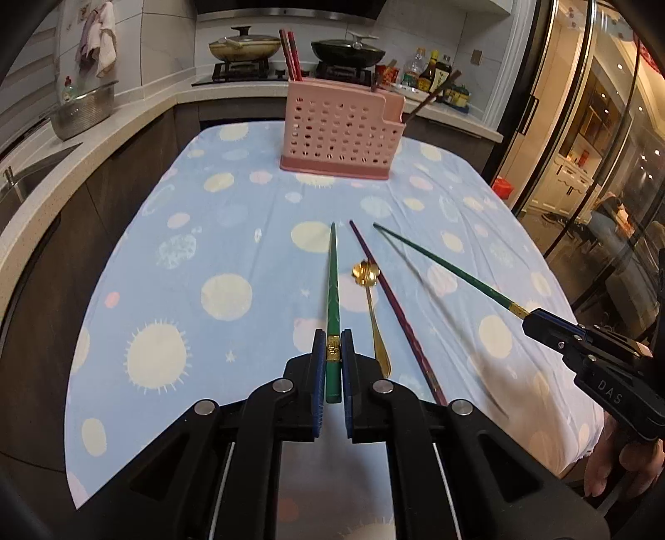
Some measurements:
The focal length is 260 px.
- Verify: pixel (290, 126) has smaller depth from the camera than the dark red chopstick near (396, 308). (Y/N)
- N
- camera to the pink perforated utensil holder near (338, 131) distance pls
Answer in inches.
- 13.2in
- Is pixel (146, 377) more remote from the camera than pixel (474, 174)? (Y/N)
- N
